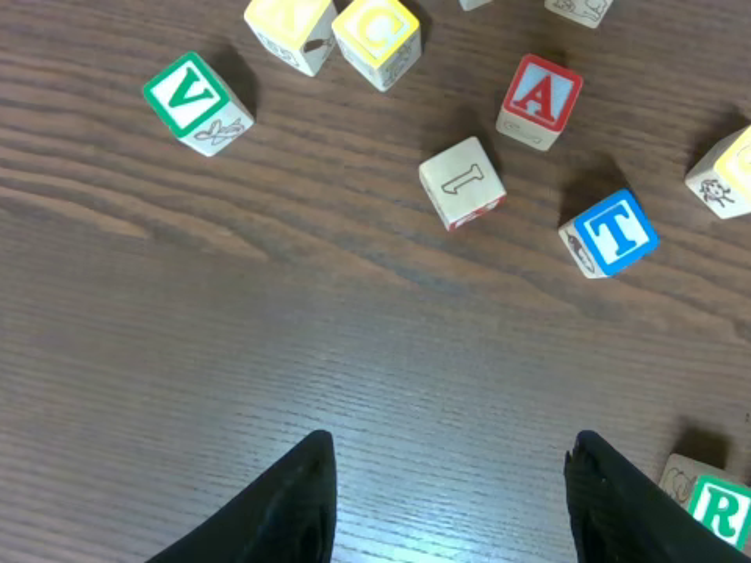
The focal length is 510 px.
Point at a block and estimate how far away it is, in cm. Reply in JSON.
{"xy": [196, 103], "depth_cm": 22.5}
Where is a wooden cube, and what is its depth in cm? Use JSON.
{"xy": [460, 179], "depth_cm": 22.6}
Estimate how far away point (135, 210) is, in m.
0.253
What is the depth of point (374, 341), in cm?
25.5
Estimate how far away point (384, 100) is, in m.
0.257
